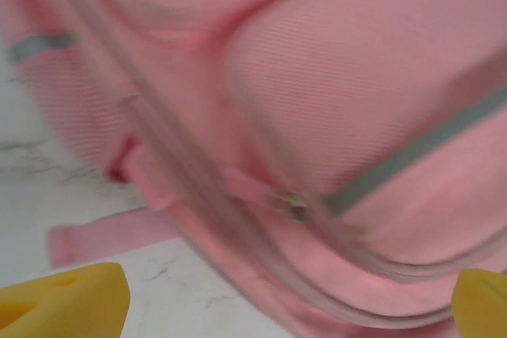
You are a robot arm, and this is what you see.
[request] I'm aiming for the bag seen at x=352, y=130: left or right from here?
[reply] Right.
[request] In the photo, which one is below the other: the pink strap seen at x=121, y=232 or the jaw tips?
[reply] The jaw tips.
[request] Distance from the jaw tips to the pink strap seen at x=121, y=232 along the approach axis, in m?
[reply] About 0.124 m.
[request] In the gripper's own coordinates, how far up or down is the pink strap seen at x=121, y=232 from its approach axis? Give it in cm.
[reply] Down: 8.1 cm.
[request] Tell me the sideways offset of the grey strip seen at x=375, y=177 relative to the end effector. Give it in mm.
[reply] Right: 35 mm.
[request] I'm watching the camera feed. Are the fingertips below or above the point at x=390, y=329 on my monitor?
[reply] Above.
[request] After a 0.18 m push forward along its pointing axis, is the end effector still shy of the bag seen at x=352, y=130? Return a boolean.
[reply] False
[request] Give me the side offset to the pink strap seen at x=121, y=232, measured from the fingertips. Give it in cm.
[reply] Left: 11.8 cm.
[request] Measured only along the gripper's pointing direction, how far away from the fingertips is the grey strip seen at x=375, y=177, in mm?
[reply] About 60 mm.
